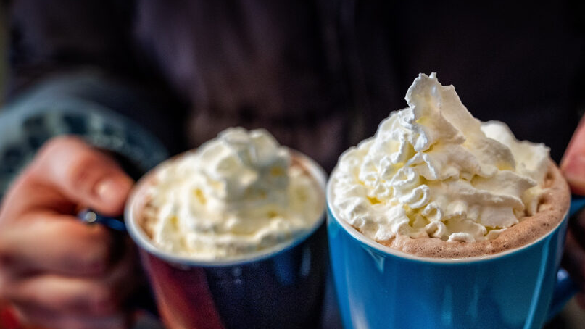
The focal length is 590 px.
the mug handle seen at (563, 277) or the mug rim seen at (429, 260) farther away: The mug handle.
the blue mug seen at (444, 324) range from camera: 23 cm.
physical length of the mug rim seen at (429, 260): 8 cm.
